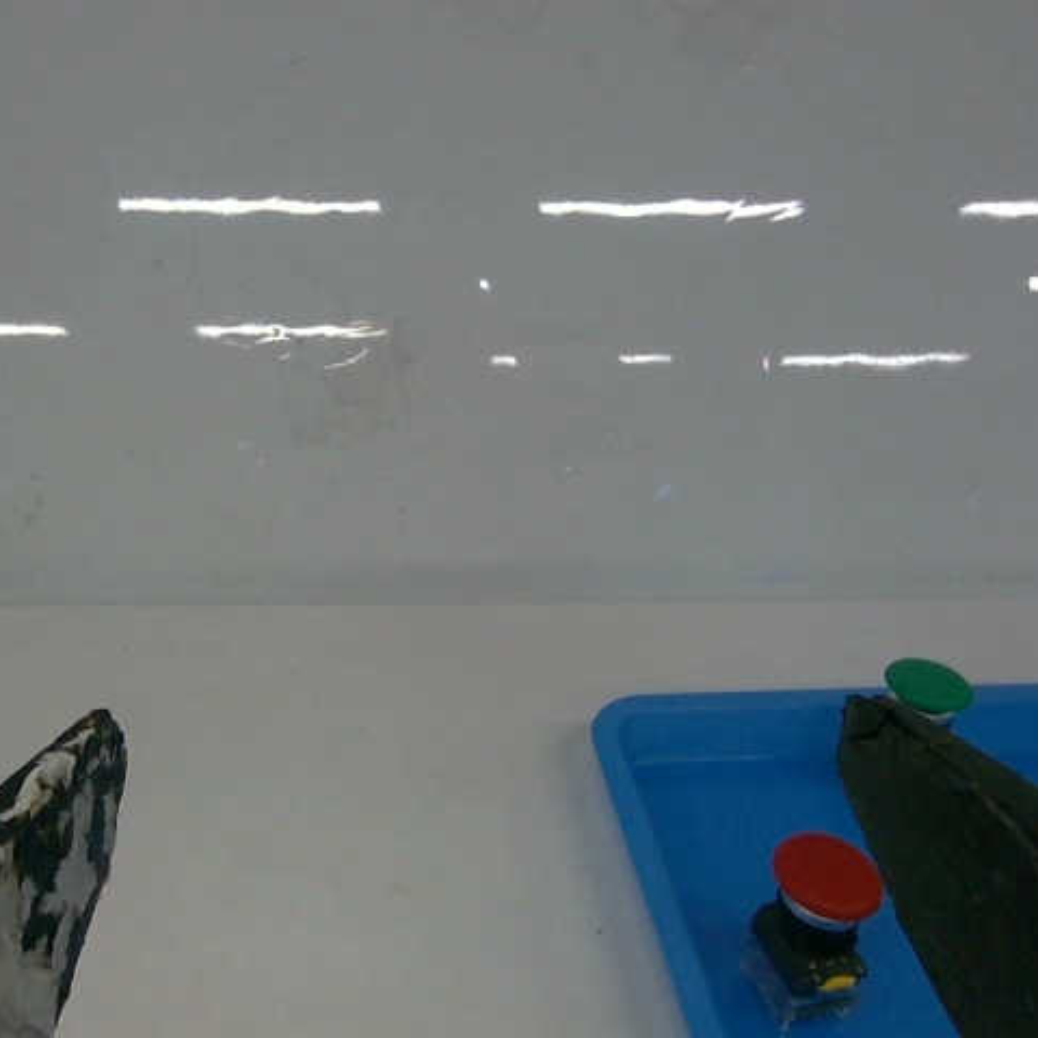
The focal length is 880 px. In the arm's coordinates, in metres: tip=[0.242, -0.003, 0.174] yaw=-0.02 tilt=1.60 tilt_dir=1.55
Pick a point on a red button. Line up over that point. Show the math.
Red button: pixel (837, 866)
Spot straight below the gripper: below the picture
Gap right in the picture ≈ 0.149 m
Gap up in the picture ≈ 0.145 m
Picture right, in the arm's axes = (cos(yaw), sin(yaw)) = (cos(-0.02), sin(-0.02)) = (1.000, -0.020)
Picture up, in the arm's axes = (-sin(yaw), cos(yaw)) = (0.020, 1.000)
Move = gap right × picture right + gap up × picture up = 0.149 × (1.000, -0.020) + 0.145 × (0.020, 1.000) = (0.152, 0.142) m
New position = tip + move = (0.242, -0.003) + (0.152, 0.142) = (0.394, 0.139) m
Distance to move = √(0.152² + 0.142²) = 0.208 m
Already lined up (within 0.02 m)? 0.208 ≥ 0.02, so no
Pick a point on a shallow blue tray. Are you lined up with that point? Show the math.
Shallow blue tray: pixel (712, 773)
Spot straight below the gripper: below the picture
Gap right in the picture ≈ 0.152 m
Gap up in the picture ≈ 0.266 m
Picture right, in the arm's axes = (cos(yaw), sin(yaw)) = (cos(-0.02), sin(-0.02)) = (1.000, -0.020)
Picture up, in the arm's axes = (-sin(yaw), cos(yaw)) = (0.020, 1.000)
Move = gap right × picture right + gap up × picture up = 0.152 × (1.000, -0.020) + 0.266 × (0.020, 1.000) = (0.157, 0.263) m
New position = tip + move = (0.242, -0.003) + (0.157, 0.263) = (0.399, 0.260) m
Distance to move = √(0.157² + 0.263²) = 0.306 m
Lined up (within 0.02 m)? 0.306 ≥ 0.02, so no
